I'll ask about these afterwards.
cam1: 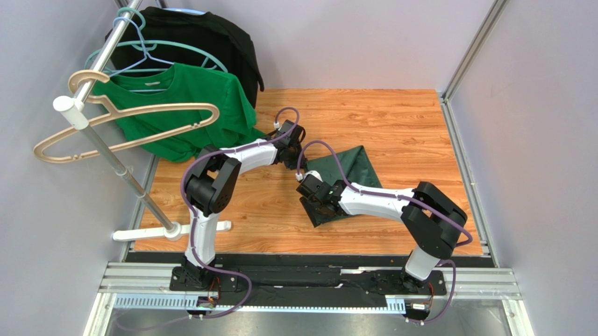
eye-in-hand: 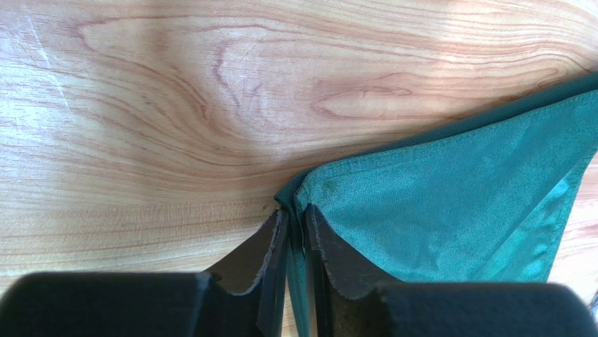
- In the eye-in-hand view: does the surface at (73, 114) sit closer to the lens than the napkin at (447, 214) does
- Yep.
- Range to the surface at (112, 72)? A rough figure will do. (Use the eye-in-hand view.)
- The surface at (112, 72) appears at a camera distance of 10 centimetres.
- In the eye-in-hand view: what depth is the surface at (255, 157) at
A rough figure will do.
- The surface at (255, 157) appears at a camera distance of 14 centimetres.
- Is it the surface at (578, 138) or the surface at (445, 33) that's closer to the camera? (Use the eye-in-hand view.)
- Looking at the surface at (578, 138) and the surface at (445, 33), the camera sits closer to the surface at (445, 33).
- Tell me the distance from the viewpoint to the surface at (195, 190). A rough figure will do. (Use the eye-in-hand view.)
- The distance from the camera to the surface at (195, 190) is 13 centimetres.
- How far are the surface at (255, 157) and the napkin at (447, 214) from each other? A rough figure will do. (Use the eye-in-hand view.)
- From the surface at (255, 157) to the napkin at (447, 214) it is 13 centimetres.
